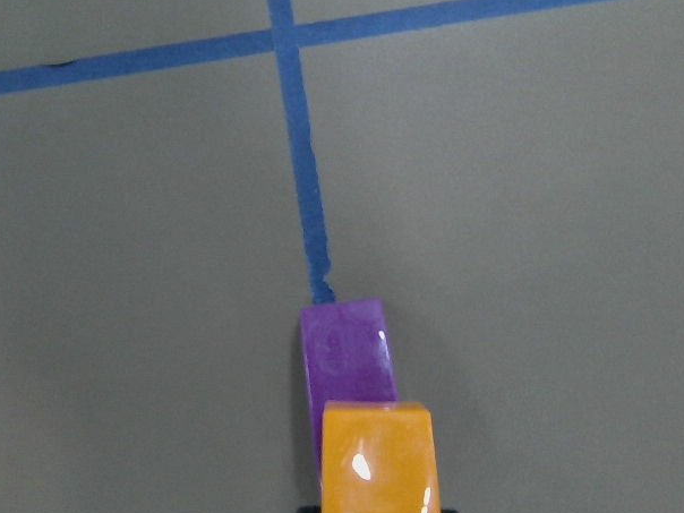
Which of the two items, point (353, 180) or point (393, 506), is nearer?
point (393, 506)

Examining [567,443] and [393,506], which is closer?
[393,506]

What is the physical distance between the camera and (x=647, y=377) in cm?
21.3

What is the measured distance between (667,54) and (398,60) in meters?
0.114

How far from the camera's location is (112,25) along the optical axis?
0.221 m

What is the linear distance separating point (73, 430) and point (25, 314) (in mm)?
51

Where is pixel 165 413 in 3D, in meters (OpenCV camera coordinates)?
(-0.071, 0.064, 0.211)

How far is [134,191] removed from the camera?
21.6cm

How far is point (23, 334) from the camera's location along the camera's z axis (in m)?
0.213

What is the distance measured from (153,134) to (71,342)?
92mm

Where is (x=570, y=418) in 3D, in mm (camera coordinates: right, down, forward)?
(92, 65, 212)

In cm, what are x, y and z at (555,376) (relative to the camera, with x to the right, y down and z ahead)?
(8.6, 4.8, 21.3)

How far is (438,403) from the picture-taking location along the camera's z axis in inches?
8.33

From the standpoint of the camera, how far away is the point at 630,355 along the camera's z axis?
0.213 m

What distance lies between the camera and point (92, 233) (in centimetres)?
21.5

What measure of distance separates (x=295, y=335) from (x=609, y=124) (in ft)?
0.517

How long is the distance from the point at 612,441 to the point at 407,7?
19.7cm

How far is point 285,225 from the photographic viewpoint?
0.708 feet

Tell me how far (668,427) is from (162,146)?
0.236 m

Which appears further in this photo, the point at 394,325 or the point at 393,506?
the point at 394,325

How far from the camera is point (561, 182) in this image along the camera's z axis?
0.714 feet
